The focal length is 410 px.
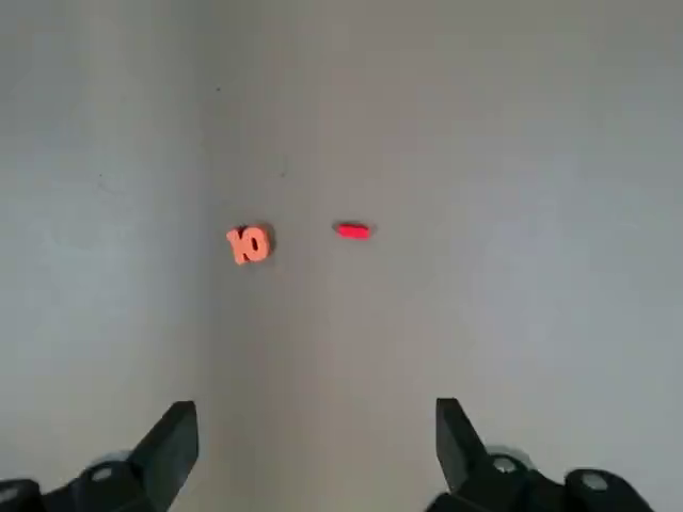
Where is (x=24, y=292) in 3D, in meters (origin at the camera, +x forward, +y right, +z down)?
(0.467, -0.364, 0.040)

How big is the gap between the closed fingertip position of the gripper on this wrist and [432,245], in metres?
0.31

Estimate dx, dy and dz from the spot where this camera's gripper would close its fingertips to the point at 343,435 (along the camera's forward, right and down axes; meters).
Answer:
(0.352, 0.009, 0.165)

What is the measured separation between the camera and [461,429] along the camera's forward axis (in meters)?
0.12

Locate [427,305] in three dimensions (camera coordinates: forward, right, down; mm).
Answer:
(459, 94, 53)

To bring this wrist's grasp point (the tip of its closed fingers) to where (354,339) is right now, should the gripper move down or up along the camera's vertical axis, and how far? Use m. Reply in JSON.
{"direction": "down", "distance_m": 0.039}

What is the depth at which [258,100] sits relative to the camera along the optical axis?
406mm

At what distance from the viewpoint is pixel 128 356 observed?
0.49 meters

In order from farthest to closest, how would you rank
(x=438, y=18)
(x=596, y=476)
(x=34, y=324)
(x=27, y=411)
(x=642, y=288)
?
(x=27, y=411)
(x=34, y=324)
(x=642, y=288)
(x=438, y=18)
(x=596, y=476)

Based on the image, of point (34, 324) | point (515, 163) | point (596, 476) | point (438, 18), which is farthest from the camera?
point (34, 324)

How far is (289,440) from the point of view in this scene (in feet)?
1.68

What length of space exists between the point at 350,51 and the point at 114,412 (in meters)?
0.50

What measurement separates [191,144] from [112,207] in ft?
0.37

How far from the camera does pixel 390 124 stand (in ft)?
1.34

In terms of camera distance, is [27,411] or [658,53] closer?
[658,53]

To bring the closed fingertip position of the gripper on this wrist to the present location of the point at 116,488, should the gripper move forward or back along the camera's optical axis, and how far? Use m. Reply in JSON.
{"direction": "back", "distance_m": 0.064}

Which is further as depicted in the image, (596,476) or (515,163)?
(515,163)

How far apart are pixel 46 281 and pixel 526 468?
528 mm

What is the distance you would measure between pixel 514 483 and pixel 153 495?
90mm

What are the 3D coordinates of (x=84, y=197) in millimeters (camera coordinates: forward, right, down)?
(437, -275, -64)

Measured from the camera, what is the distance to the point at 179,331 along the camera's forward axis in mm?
476

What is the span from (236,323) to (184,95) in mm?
248

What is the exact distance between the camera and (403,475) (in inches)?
20.52

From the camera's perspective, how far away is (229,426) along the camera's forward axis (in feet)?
1.67

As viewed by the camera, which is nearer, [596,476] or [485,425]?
[596,476]

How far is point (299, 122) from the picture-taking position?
0.41 m

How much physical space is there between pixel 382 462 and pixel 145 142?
462 millimetres
